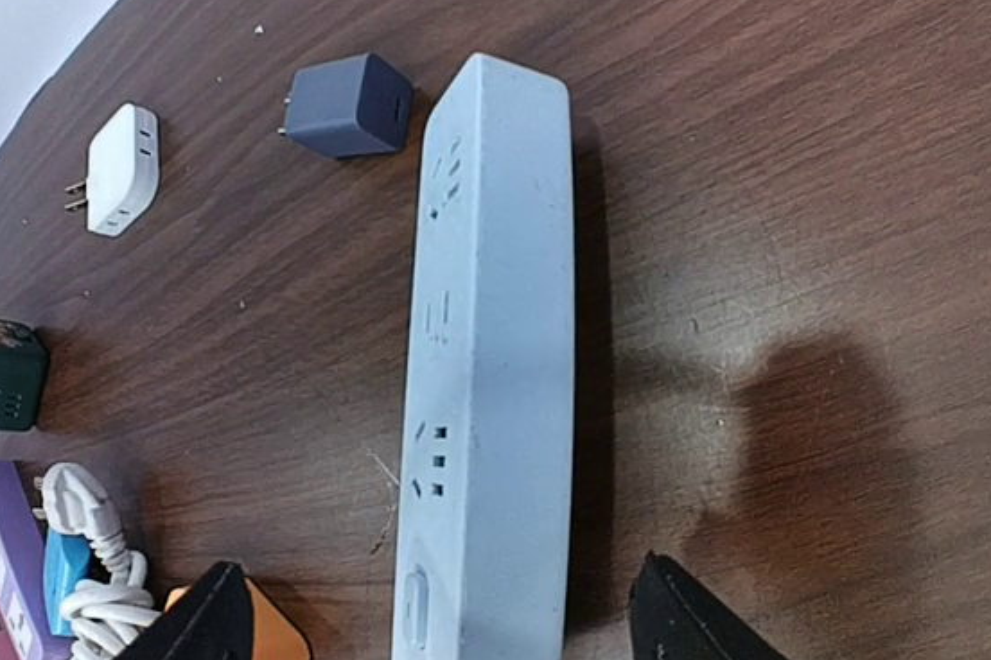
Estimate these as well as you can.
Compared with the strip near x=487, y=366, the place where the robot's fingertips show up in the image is lower.
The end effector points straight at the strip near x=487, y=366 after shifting 0.9 cm to the right and 2.0 cm up.
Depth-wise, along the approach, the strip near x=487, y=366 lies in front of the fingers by 4.3 cm.
